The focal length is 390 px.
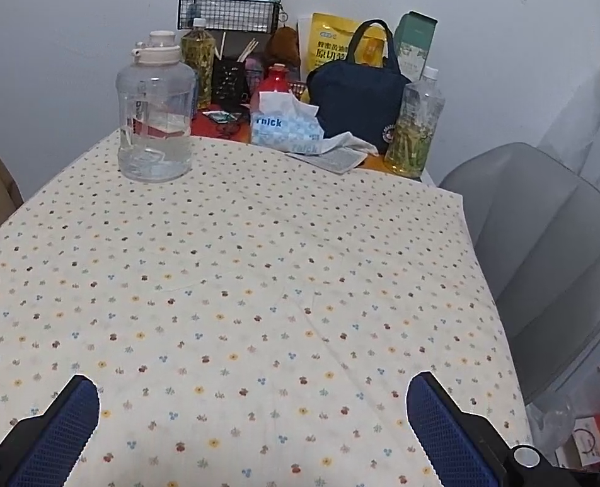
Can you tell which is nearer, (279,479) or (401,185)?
(279,479)

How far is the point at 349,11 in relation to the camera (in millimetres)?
954

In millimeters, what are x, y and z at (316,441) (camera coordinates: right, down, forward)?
(16, 156, 279)

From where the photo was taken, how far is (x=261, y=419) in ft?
0.938

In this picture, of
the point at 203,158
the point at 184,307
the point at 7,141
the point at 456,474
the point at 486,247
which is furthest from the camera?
the point at 7,141

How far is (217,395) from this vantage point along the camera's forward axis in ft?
0.970

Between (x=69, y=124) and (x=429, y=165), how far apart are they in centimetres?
124.2

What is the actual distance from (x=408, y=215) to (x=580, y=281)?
36.0 cm

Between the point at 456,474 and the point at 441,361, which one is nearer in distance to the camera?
the point at 456,474

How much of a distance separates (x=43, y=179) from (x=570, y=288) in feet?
5.586

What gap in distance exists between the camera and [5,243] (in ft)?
1.229

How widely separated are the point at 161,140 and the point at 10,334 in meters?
0.350

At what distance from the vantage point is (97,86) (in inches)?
42.90

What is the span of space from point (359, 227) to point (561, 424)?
37.66 inches

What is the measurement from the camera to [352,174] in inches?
27.73

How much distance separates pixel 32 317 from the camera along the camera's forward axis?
1.007 ft

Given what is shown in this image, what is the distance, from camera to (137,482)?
0.217 metres

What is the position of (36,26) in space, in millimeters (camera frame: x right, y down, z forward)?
(-868, -778, 951)

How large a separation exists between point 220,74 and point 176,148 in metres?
0.454

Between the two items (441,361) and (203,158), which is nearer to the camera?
(441,361)

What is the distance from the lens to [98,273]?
14.82 inches

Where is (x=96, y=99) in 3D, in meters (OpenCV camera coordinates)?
(-0.669, -0.501, 1.116)

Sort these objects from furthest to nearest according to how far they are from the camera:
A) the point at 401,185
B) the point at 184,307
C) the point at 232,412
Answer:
the point at 401,185
the point at 184,307
the point at 232,412
